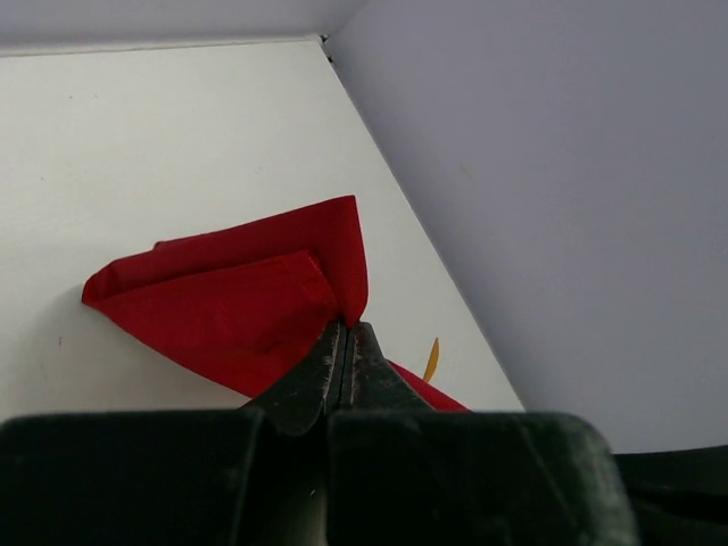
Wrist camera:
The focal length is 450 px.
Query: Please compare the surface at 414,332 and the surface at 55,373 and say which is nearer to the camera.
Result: The surface at 55,373.
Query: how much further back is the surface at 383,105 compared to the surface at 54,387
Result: The gap is 0.37 m.
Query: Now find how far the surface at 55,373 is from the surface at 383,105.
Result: It's about 0.52 m.
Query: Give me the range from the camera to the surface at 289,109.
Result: Its depth is about 0.51 m.
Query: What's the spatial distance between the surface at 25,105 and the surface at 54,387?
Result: 0.20 m
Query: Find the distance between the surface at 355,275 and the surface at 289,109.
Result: Best guess: 0.42 m.
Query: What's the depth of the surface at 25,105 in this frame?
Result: I'd estimate 0.31 m.
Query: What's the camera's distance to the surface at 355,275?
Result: Approximately 0.15 m.
